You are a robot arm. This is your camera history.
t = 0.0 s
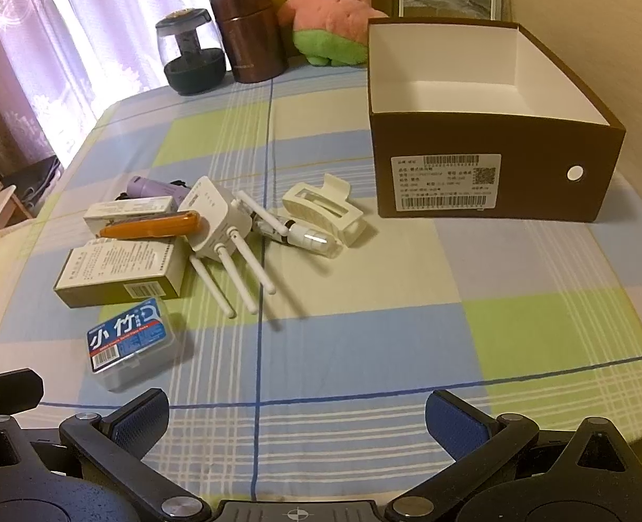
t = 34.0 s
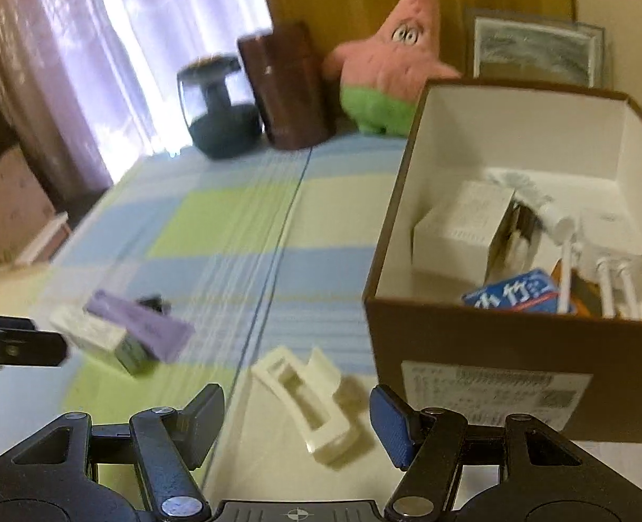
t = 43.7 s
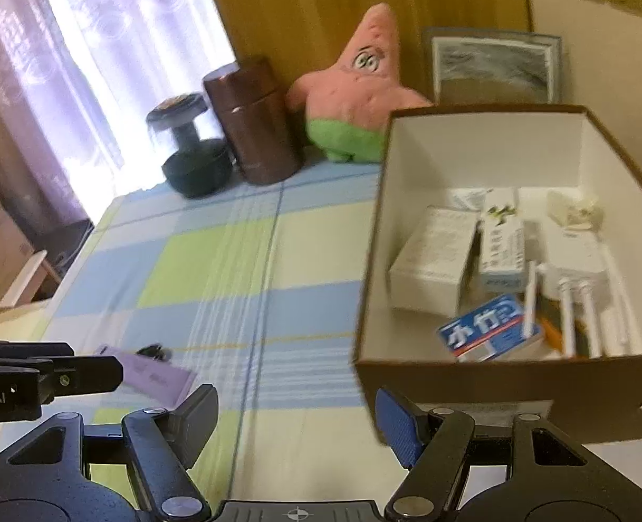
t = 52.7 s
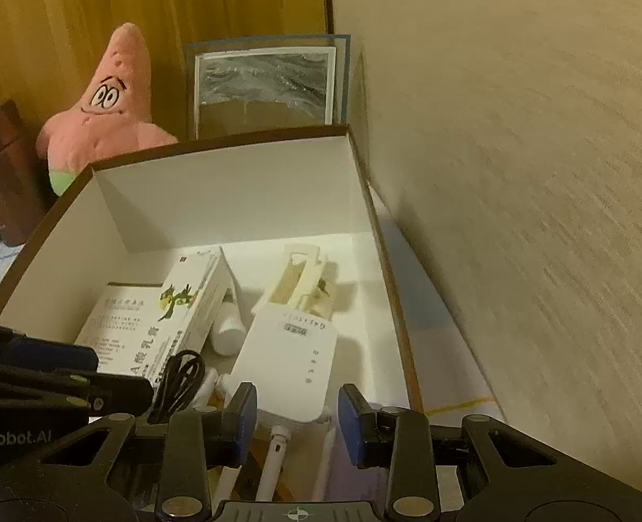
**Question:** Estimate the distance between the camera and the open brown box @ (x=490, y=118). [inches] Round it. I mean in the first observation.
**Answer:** 12 inches.

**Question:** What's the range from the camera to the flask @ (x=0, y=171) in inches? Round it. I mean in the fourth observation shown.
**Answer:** The depth is 15 inches.

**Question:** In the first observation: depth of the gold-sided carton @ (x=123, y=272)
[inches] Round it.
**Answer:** The depth is 14 inches.

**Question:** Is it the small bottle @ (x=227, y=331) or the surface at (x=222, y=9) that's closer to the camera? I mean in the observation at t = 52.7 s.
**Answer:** That would be the small bottle @ (x=227, y=331).

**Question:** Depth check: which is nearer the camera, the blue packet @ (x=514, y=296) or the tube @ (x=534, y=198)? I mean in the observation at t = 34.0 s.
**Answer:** The blue packet is closer.

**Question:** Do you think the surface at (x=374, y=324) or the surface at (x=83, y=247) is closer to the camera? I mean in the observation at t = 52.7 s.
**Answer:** The surface at (x=374, y=324).

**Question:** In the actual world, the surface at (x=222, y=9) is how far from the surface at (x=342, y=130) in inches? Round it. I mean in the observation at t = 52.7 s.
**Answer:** I get 11 inches.

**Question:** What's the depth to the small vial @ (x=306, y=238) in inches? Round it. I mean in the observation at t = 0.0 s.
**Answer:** 15 inches or so.

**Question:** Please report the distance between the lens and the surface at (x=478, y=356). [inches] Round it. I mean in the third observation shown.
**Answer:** The surface at (x=478, y=356) sits about 11 inches away.

